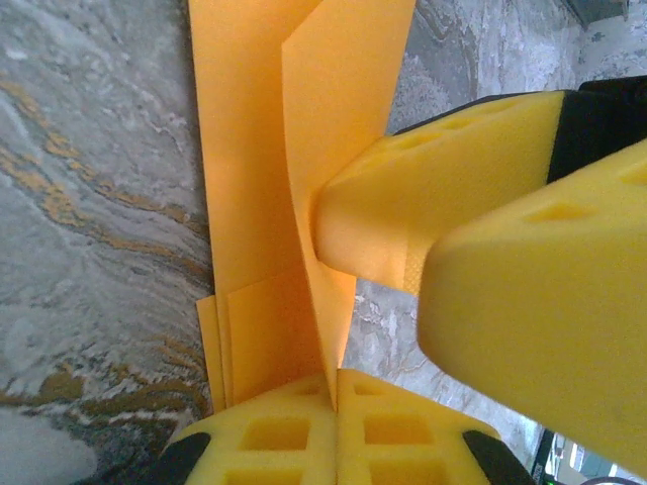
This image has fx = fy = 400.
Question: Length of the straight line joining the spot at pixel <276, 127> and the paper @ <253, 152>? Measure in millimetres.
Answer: I get 8 mm.

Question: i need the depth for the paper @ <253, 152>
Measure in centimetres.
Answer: That's 7.7 cm.

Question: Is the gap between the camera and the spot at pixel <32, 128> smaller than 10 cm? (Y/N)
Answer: Y

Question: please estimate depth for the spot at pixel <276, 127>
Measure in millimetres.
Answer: About 80 mm from the camera.

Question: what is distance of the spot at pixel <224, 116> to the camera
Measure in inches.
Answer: Roughly 2.8 in.

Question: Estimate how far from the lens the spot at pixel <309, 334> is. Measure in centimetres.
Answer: Depth: 9.3 cm.

